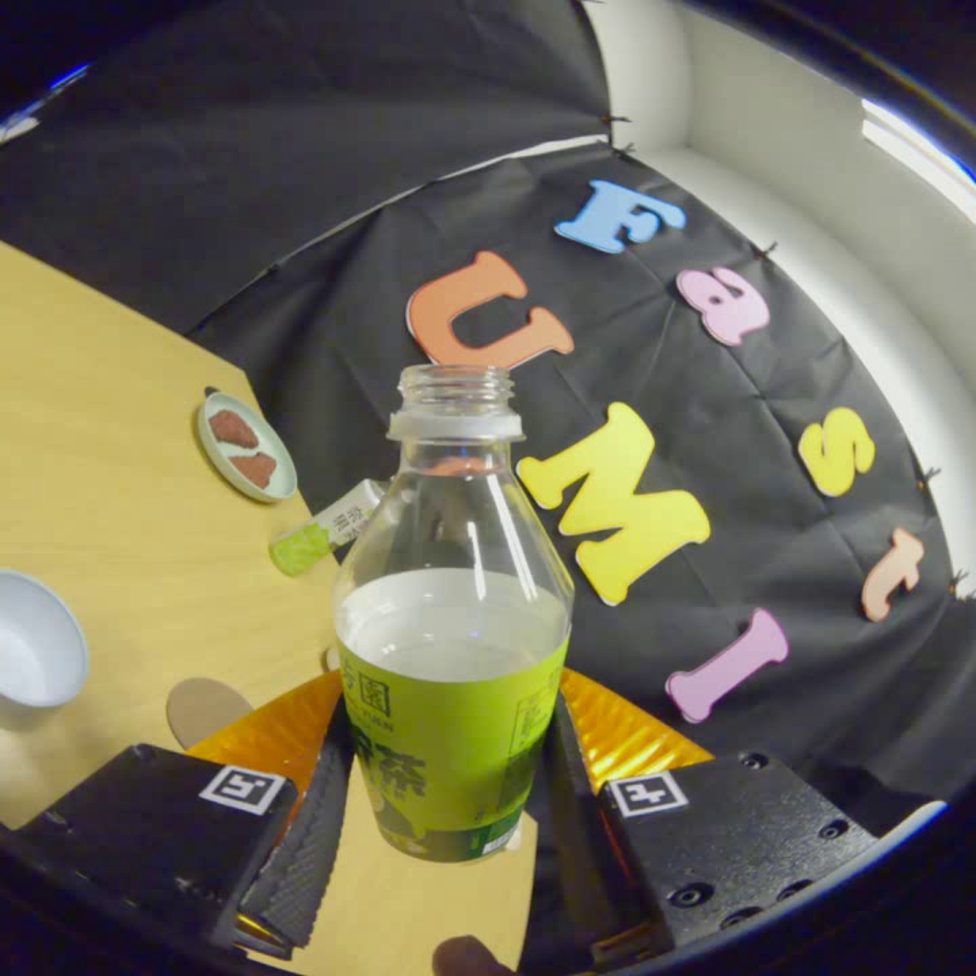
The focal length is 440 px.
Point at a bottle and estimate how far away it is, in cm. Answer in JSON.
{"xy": [453, 580], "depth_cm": 10.0}
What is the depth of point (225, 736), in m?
0.091
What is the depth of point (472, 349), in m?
0.822
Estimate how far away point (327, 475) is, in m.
0.810
